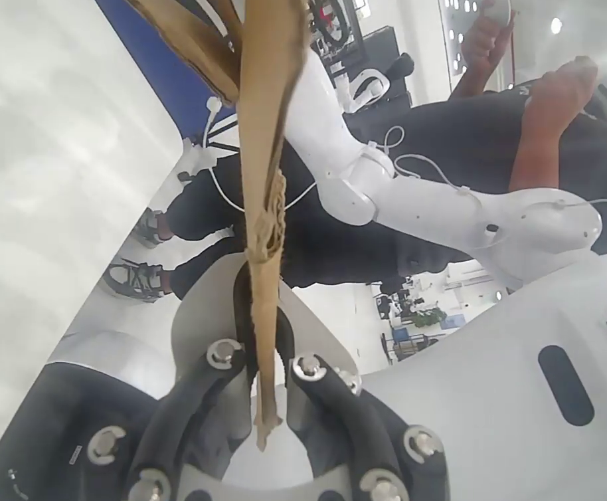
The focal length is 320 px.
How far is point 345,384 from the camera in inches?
3.27

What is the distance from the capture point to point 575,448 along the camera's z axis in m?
0.237

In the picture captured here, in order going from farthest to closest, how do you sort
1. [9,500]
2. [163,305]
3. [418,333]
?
[418,333], [163,305], [9,500]

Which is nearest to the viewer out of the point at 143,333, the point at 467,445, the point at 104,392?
the point at 467,445

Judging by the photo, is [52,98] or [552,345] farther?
[52,98]

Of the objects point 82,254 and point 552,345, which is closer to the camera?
point 552,345

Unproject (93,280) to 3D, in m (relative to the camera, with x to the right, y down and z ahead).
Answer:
(-0.242, 0.032, 0.339)

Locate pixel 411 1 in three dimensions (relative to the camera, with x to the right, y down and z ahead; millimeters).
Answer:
(1837, -4243, 5865)

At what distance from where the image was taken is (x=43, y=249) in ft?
0.967

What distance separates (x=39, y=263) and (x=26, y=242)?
0.074 feet

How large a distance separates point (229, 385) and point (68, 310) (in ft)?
1.037

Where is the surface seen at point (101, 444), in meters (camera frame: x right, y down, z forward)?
(-0.043, 0.041, 0.058)

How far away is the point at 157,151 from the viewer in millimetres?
532

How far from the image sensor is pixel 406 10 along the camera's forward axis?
5.930 meters

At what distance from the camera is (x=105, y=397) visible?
66.0 centimetres

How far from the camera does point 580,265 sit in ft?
1.120

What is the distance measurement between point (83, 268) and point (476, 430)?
0.440 m

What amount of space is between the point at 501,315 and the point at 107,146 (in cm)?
53.3

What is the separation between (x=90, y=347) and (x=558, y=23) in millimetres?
7086

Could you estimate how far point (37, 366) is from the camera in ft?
0.828

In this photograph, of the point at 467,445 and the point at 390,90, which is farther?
the point at 390,90

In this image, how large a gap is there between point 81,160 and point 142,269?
35.61 inches

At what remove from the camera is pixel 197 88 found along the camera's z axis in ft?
2.096
